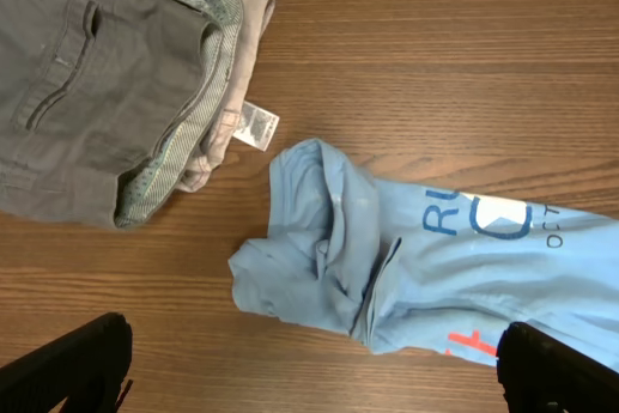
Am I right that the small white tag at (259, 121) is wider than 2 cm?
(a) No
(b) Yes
(b)
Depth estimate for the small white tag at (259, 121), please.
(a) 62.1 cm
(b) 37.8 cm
(b)
